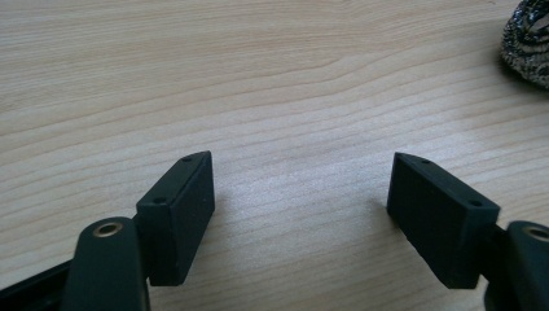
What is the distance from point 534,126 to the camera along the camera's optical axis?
0.127 m

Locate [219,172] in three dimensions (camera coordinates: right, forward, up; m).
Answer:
(-0.023, 0.117, -0.007)

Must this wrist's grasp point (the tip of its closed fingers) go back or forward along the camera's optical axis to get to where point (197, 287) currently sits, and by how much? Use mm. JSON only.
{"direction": "back", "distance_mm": 18}

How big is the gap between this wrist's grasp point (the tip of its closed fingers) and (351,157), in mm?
25

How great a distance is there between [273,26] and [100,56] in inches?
3.75

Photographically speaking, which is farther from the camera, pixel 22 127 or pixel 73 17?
pixel 73 17

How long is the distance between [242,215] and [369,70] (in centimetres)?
9.7

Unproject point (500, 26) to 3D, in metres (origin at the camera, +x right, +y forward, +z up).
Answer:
(0.130, 0.161, 0.074)

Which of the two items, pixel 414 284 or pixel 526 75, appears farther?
pixel 526 75

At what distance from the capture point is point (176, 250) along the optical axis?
0.066 m

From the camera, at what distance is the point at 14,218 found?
107 millimetres

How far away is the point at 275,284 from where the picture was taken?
9.6 centimetres

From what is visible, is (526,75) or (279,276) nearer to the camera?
(279,276)

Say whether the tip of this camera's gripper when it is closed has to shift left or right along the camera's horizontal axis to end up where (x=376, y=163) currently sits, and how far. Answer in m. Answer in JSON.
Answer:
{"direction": "right", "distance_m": 0.033}

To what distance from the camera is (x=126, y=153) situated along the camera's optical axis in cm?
12.1

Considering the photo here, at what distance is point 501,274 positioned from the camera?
0.195 feet

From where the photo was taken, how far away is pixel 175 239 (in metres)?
0.065

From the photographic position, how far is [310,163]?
0.388ft

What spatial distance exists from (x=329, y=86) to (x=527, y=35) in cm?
8.8

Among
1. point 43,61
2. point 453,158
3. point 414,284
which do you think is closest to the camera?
point 414,284

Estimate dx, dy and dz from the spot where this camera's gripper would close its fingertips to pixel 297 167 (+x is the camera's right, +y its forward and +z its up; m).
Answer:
(0.000, 0.004, 0.002)

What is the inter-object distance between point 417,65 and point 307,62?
57 mm

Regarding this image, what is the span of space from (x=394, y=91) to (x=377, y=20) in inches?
2.12

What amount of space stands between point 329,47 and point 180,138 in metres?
0.092

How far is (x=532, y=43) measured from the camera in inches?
4.83

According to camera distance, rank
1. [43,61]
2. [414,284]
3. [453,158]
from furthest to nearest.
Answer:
[43,61] > [453,158] > [414,284]

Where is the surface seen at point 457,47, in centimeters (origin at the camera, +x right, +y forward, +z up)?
(10.0, 15.2, 5.9)
